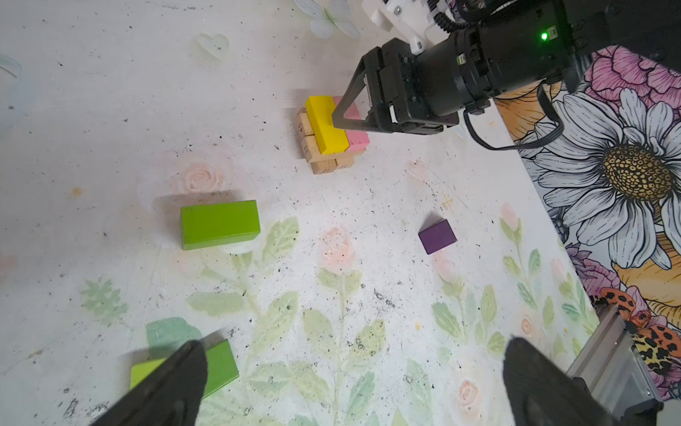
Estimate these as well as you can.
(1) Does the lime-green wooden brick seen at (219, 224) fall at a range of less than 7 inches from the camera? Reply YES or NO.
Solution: NO
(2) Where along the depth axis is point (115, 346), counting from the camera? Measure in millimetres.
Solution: 243 millimetres
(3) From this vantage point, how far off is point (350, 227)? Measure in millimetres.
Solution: 359 millimetres
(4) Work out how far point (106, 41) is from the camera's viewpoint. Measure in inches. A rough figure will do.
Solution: 12 inches
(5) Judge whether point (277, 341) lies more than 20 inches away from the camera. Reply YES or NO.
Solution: NO
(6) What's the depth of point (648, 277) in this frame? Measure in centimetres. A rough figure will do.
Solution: 53 centimetres
